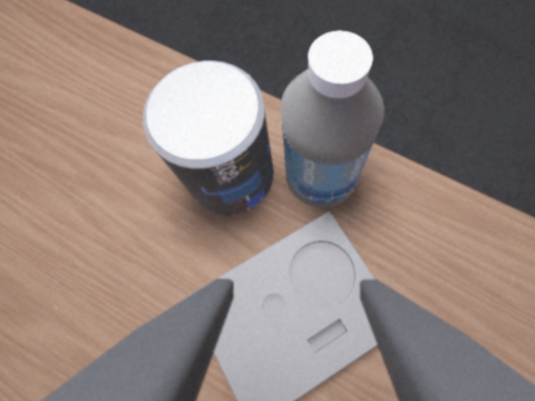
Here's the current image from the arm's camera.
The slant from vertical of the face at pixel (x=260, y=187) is 0°.
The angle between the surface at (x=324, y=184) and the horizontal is 90°.
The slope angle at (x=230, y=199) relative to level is 90°.
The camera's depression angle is 72°.
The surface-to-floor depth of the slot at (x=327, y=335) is 1 centimeter.
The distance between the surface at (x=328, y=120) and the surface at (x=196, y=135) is 8 centimeters.
